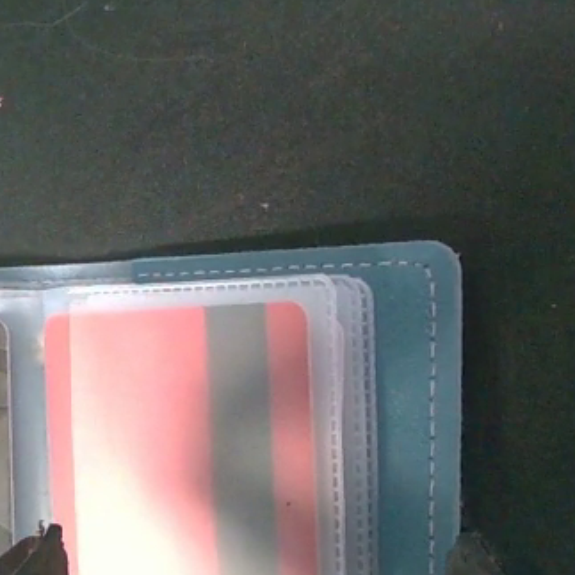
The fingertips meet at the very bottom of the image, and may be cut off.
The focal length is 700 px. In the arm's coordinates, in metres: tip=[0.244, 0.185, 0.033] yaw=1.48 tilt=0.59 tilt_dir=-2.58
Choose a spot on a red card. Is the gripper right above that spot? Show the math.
Red card: pixel (180, 408)
Where the gripper would land: (291, 544)
Offset right in the picture ~ -0.018 m
Offset up in the picture ~ 0.020 m
Picture right, in the arm's axes = (cos(yaw), sin(yaw)) = (cos(1.48), sin(1.48)) = (0.091, 0.996)
Picture up, in the arm's axes = (-sin(yaw), cos(yaw)) = (-0.996, 0.091)
Move = offset right * picture right + offset up * picture up = -0.018 * (0.091, 0.996) + 0.020 * (-0.996, 0.091) = (-0.022, -0.016) m
New position = tip + move = (0.244, 0.185) + (-0.022, -0.016) = (0.222, 0.169) m
Length of the move = sqrt((-0.022)**2 + (-0.016)**2) = 0.027 m
Lined up (within 0.02 m)? 0.027 >= 0.02, so no
